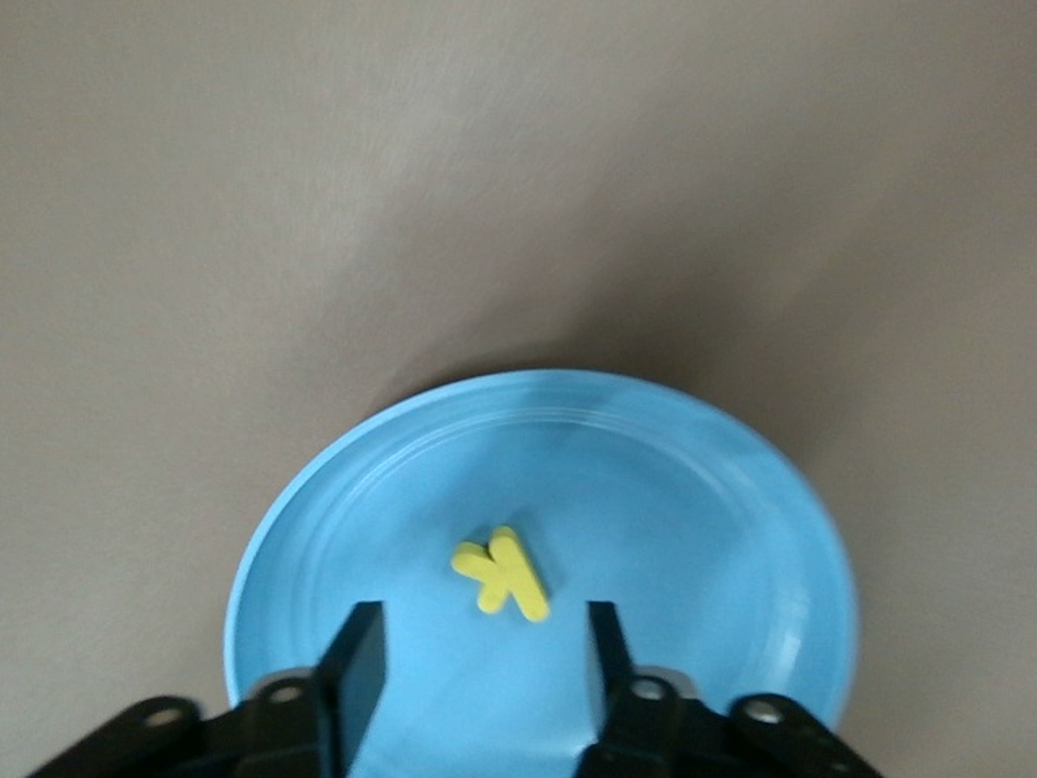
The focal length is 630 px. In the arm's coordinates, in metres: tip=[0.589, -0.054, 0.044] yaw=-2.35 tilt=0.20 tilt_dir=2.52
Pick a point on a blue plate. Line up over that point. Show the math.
Blue plate: pixel (650, 503)
Going straight down, the gripper lands at: (486, 560)
Error right in the picture ~ 0.052 m
Error up in the picture ~ 0.015 m
Picture right, in the arm's axes = (cos(yaw), sin(yaw)) = (cos(-2.35), sin(-2.35)) = (-0.703, -0.711)
Picture up, in the arm's axes = (-sin(yaw), cos(yaw)) = (0.711, -0.703)
Move = error right * picture right + error up * picture up = 0.052 * (-0.703, -0.711) + 0.015 * (0.711, -0.703) = (-0.026, -0.048) m
New position = tip + move = (0.589, -0.054) + (-0.026, -0.048) = (0.563, -0.102) m
Length of the move = sqrt((-0.026)**2 + (-0.048)**2) = 0.055 m
Lined up before the move (within 0.02 m)? 0.055 >= 0.02, so no
